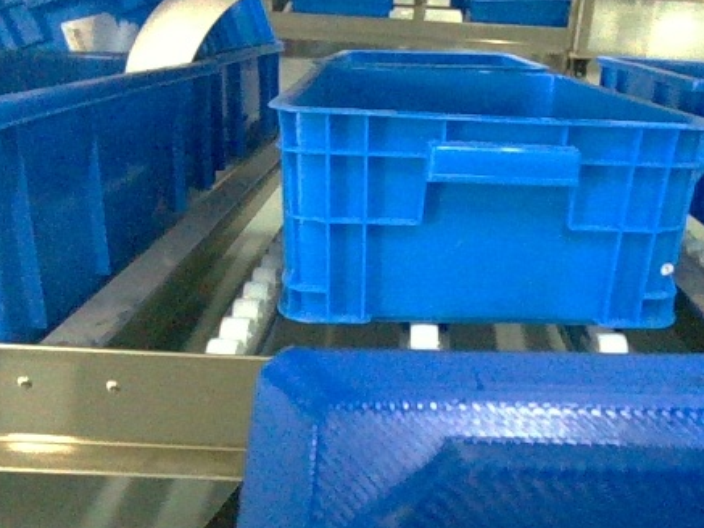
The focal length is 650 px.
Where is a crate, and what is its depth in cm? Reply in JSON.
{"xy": [487, 198], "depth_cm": 45.9}
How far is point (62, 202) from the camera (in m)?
0.459
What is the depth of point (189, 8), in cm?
75.3
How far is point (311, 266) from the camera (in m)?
0.473
